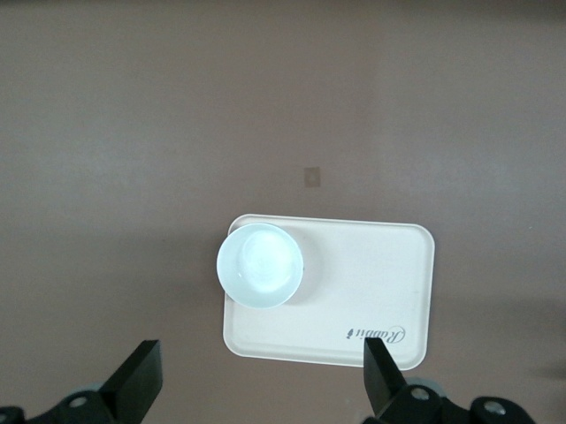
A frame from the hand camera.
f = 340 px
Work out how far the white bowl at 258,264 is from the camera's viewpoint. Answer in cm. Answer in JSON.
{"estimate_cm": 51}
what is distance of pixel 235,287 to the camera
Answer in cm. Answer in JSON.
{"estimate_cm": 49}
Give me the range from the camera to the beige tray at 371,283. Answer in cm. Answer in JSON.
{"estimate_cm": 51}
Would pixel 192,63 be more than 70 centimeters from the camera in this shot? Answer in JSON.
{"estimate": false}
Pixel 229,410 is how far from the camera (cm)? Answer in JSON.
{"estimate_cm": 54}
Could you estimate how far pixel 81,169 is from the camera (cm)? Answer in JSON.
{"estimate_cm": 54}
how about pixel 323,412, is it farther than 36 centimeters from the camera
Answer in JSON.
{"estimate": true}
